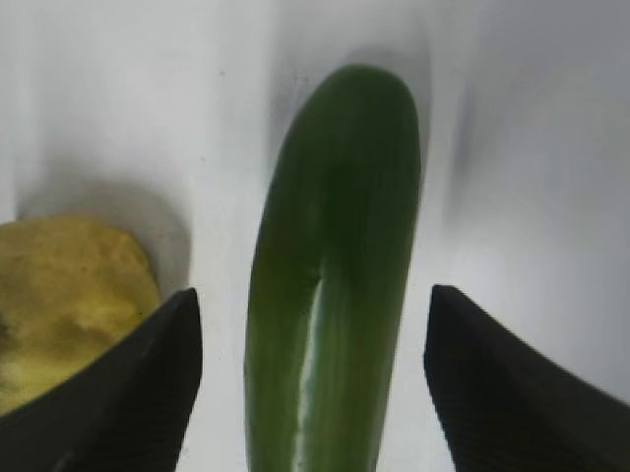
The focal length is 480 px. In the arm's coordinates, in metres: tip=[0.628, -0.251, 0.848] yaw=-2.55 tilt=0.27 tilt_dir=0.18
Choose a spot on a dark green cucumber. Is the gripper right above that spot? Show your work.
Dark green cucumber: at (336, 236)
Going straight down, the gripper lands at: (317, 309)
Offset right in the image ≈ 0.004 m
Offset up in the image ≈ 0.019 m
Image right, in the arm's axes = (cos(yaw), sin(yaw)) = (cos(-2.55), sin(-2.55)) = (-0.830, -0.558)
Image up, in the arm's axes = (-sin(yaw), cos(yaw)) = (0.558, -0.830)
Move = offset right × image right + offset up × image up = 0.004 × (-0.830, -0.558) + 0.019 × (0.558, -0.830) = (0.007, -0.018) m
Target = tip + move = (0.628, -0.251) + (0.007, -0.018) = (0.635, -0.269) m
Length of the move = √(0.007² + (-0.018)²) = 0.019 m
Lined up (within 0.02 m)? 0.019 < 0.02, so yes
